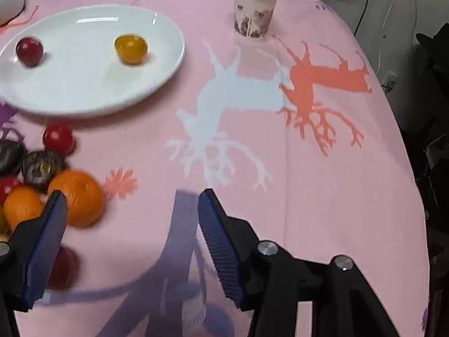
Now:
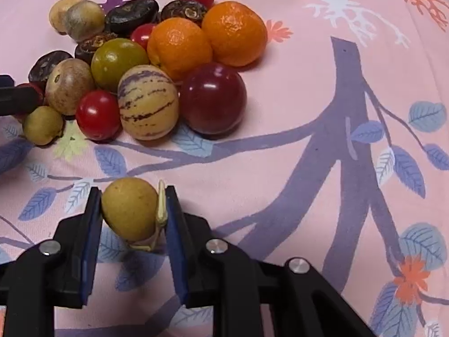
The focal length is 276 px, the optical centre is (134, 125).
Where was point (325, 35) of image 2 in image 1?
[171, 188]
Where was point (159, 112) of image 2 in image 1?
hidden
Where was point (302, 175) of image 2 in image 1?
[115, 325]
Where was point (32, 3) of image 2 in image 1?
out of view
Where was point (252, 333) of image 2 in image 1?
on the gripper
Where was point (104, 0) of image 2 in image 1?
out of view
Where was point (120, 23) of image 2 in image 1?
out of view
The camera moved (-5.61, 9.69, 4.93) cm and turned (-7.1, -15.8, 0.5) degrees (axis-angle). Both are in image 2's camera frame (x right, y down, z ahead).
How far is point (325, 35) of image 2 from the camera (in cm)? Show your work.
Same point in image 1: (171, 188)
Lens distortion: too large to triangulate
Estimated depth ≈ 17.4 cm
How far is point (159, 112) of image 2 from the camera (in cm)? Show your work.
Same point in image 1: hidden, so can't triangulate
Estimated depth ≈ 14.2 cm
